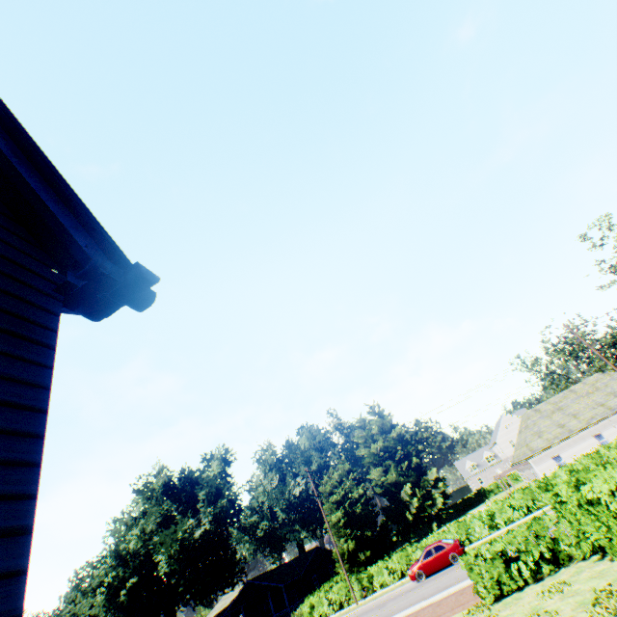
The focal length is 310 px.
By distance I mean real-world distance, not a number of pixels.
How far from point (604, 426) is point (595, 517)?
33.2m

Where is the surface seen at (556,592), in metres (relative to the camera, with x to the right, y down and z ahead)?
(9.42, 10.77, 11.70)

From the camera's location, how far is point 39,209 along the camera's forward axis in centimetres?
241

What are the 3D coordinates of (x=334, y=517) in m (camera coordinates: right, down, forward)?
(3.41, 27.87, 41.19)

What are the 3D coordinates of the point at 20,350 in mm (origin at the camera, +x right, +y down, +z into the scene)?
(-1889, 275, 2025)

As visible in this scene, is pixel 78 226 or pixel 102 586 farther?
pixel 102 586

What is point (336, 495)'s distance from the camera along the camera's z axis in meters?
44.2

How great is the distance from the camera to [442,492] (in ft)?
188

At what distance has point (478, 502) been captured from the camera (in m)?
61.7

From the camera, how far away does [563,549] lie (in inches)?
533

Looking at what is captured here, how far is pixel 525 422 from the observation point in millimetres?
40844

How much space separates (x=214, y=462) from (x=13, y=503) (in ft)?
159

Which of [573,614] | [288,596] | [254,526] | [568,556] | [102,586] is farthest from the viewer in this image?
[254,526]

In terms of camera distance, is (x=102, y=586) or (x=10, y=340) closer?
(x=10, y=340)

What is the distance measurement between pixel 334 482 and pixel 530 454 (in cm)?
2668

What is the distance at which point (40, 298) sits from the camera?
94.0 inches

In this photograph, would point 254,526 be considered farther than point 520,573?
Yes

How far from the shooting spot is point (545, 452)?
116 feet

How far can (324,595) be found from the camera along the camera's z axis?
1166 inches

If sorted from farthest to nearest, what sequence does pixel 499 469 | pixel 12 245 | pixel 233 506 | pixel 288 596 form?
pixel 499 469 > pixel 288 596 > pixel 233 506 > pixel 12 245

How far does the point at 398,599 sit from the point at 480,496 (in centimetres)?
4989

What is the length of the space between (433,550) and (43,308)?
3178cm

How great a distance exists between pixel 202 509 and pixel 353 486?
27.1 m
